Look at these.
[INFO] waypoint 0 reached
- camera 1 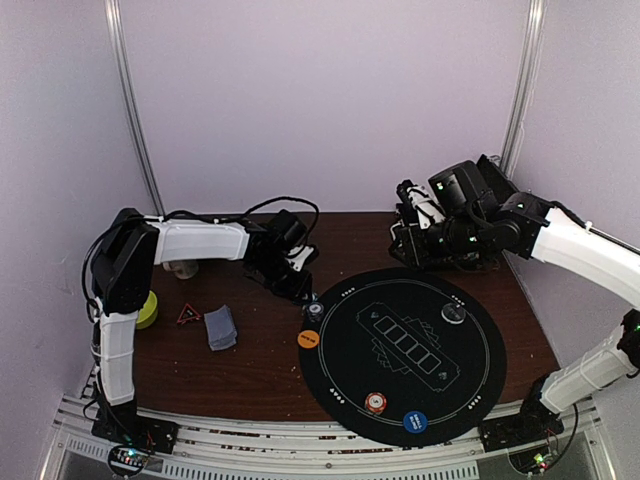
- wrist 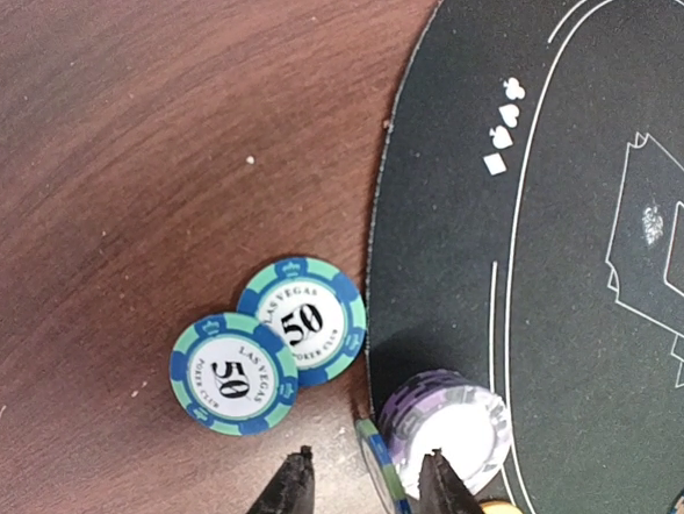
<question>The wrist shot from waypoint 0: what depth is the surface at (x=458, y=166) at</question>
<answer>4.9 inches</answer>
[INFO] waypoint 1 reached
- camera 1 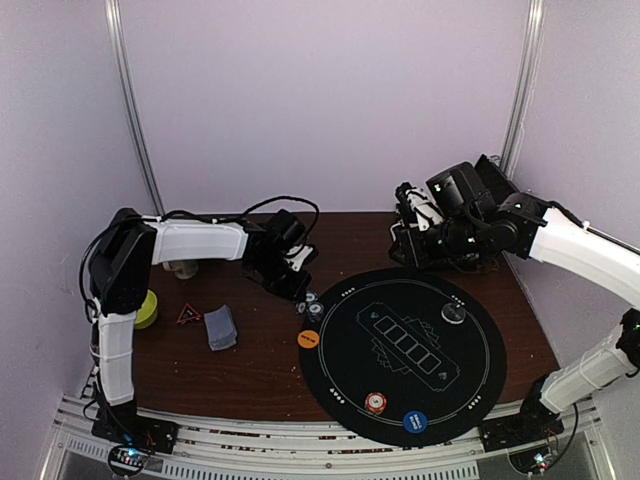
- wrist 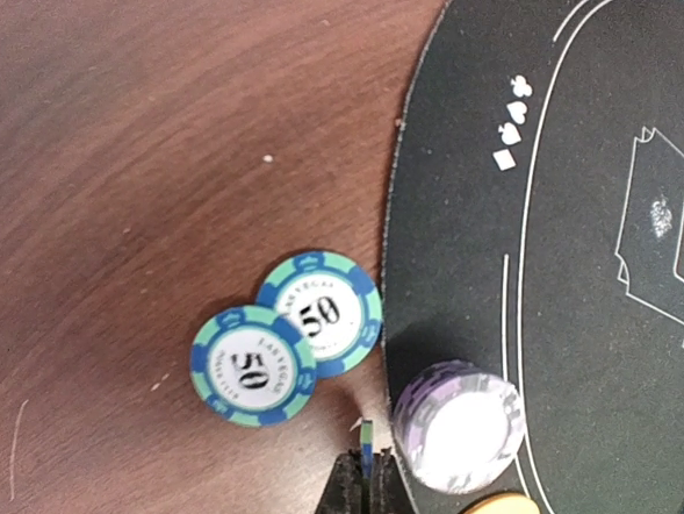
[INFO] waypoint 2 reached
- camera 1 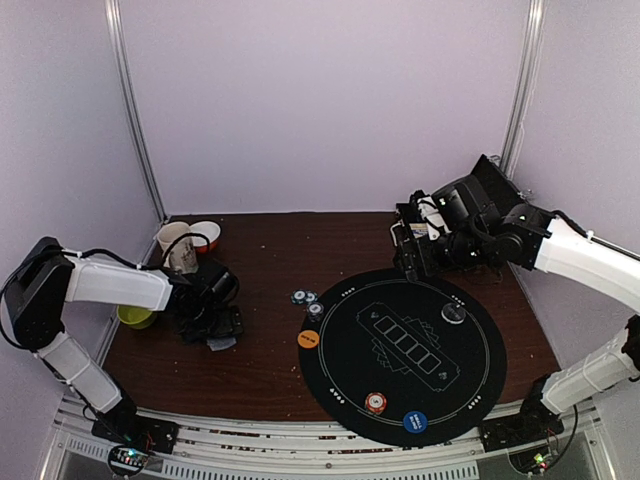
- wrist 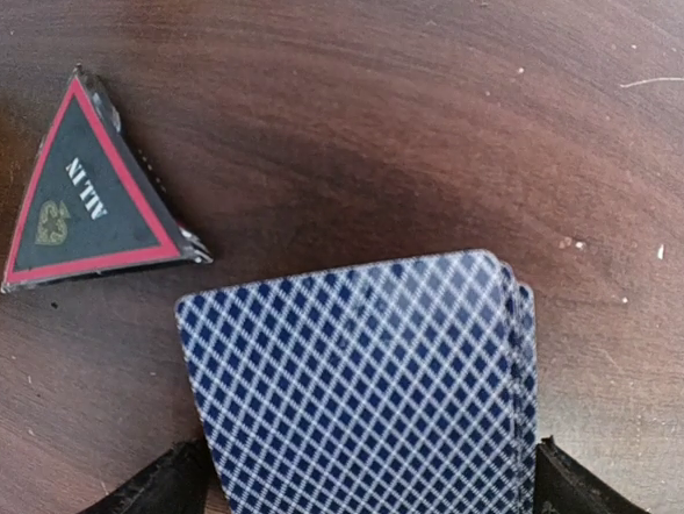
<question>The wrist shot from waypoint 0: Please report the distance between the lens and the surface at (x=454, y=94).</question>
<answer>4.9 inches</answer>
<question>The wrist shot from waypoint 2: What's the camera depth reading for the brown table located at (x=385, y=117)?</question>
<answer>3.7 inches</answer>
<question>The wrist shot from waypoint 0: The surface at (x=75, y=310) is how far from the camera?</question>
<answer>4.1 inches</answer>
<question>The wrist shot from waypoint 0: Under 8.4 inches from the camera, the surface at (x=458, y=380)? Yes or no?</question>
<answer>Yes</answer>
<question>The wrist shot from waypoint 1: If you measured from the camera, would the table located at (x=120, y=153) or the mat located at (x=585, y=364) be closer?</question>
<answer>The table</answer>
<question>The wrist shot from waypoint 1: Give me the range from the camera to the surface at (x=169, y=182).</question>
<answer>4.5 inches</answer>
